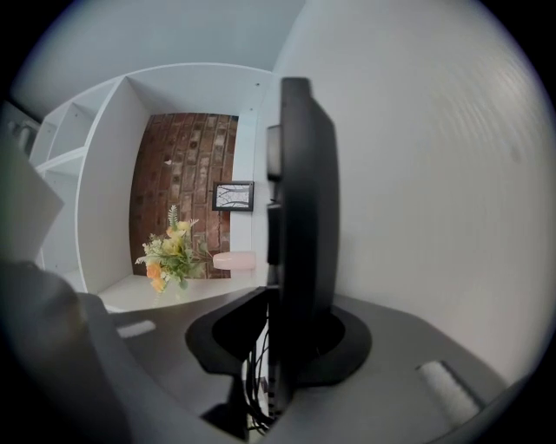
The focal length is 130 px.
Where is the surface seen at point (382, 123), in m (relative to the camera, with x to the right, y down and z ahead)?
(0.062, -0.061, 0.056)

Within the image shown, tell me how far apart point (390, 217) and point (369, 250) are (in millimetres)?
24

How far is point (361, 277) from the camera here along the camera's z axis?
7.7cm

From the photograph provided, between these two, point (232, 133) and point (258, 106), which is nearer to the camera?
point (258, 106)

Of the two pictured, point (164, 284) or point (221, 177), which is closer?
point (164, 284)

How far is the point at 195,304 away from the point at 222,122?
732mm

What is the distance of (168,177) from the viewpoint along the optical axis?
44.8 cm

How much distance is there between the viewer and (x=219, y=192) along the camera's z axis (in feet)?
1.46

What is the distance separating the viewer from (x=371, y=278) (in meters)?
0.07

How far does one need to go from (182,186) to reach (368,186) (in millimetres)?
627

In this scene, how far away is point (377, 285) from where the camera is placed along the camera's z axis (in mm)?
66

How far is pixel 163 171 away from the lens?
1.436 feet

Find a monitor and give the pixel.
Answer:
(300,217)

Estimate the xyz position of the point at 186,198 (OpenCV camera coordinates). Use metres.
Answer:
(-0.388, -0.106, 0.478)

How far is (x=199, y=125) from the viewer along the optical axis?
0.48 metres

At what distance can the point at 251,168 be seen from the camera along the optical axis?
472mm

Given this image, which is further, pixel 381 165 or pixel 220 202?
pixel 220 202

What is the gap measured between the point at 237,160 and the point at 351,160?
476 millimetres
